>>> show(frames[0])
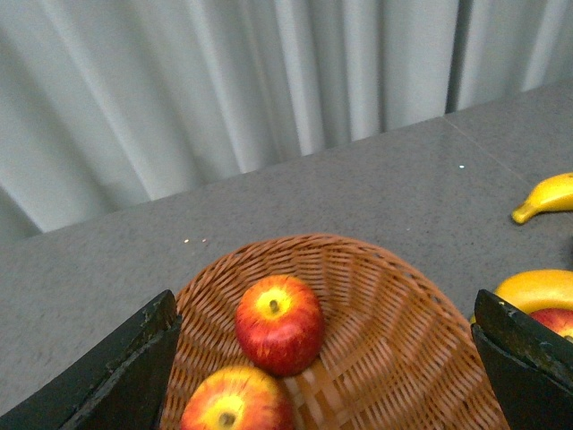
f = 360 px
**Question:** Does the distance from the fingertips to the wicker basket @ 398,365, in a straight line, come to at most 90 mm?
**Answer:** No.

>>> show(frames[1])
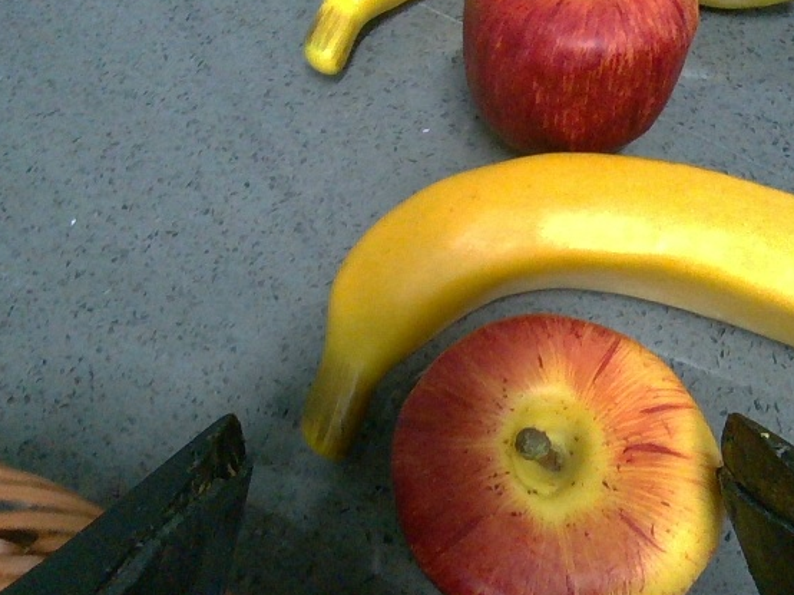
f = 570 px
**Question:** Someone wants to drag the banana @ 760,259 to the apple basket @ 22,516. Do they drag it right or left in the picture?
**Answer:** Left.

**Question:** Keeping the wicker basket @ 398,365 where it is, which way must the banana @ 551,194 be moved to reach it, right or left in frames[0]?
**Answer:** Left.

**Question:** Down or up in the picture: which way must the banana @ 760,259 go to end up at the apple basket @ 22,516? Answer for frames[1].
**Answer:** Down.

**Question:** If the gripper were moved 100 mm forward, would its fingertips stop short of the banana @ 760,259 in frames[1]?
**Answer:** No.

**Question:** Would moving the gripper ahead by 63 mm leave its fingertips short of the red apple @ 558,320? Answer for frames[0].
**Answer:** Yes.

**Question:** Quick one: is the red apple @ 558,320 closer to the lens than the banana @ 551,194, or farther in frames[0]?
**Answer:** Closer.

